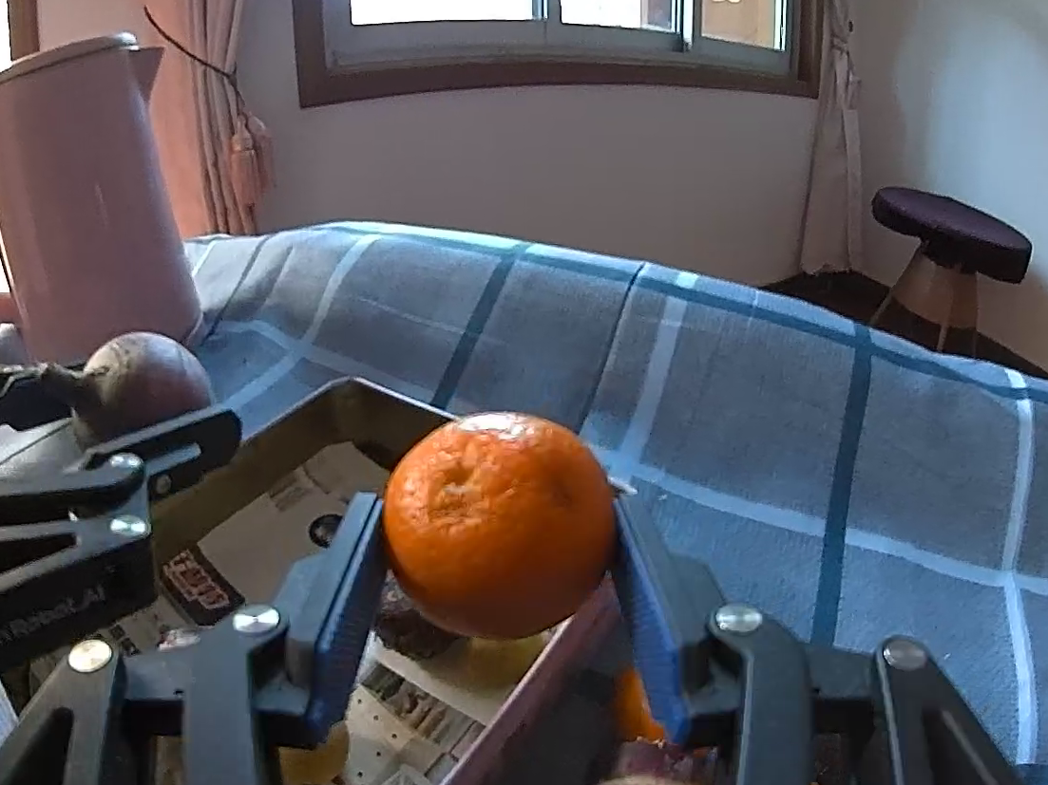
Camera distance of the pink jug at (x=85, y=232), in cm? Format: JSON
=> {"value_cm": 28.6}
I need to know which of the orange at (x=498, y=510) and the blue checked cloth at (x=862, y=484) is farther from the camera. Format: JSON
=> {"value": "blue checked cloth"}
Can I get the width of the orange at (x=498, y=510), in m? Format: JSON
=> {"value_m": 0.043}
